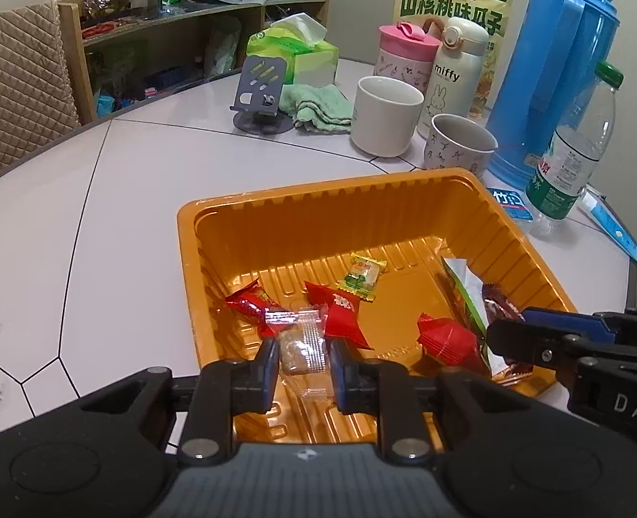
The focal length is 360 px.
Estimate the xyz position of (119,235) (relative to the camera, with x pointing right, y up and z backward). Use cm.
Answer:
(-19.4, 2.3, -31.4)

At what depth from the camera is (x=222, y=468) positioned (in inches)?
2.15

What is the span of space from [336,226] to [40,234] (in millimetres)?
313

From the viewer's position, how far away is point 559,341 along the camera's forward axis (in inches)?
5.05

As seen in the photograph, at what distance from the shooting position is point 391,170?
432mm

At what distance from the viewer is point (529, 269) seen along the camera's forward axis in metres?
0.267

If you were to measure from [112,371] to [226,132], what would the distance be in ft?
1.106

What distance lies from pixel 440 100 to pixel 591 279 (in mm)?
310

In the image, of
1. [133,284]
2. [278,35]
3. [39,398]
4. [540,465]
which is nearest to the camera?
[540,465]

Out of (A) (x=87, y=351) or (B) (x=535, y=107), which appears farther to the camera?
(B) (x=535, y=107)

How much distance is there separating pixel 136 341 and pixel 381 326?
19.6 centimetres

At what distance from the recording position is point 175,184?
0.370m

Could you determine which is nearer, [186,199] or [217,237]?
[217,237]

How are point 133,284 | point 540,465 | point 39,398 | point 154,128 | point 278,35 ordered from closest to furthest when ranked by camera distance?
1. point 540,465
2. point 39,398
3. point 133,284
4. point 154,128
5. point 278,35

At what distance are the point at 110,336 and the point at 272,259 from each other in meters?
0.151

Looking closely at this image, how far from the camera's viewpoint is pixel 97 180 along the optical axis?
364 mm

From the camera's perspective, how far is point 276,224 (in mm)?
284

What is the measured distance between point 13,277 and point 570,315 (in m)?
0.446

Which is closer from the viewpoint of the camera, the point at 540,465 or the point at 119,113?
the point at 540,465

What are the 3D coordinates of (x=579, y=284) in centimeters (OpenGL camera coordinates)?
(31.5, -3.0, -34.8)

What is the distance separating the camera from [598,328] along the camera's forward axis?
13.6 centimetres

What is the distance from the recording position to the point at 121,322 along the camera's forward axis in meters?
0.257

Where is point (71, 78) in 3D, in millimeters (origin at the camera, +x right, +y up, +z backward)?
(-695, 513, -746)
